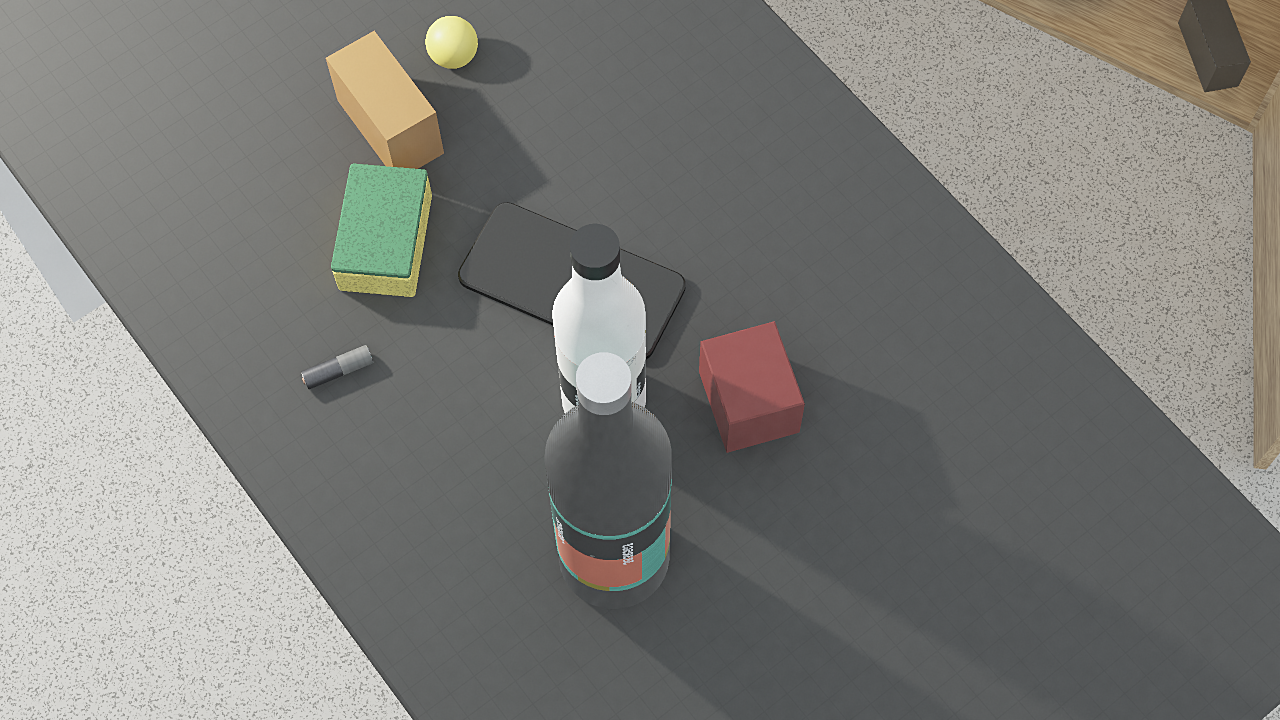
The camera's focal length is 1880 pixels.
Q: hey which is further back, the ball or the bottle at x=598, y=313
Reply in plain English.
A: Given the ball and the bottle at x=598, y=313, the farther one from the lens is the ball.
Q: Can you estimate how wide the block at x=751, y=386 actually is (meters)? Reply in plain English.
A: To fit around the block at x=751, y=386, the fingers should spread 0.06 meters.
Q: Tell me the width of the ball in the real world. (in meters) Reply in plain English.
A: From the image, the width of the ball is estimated at 0.04 meters.
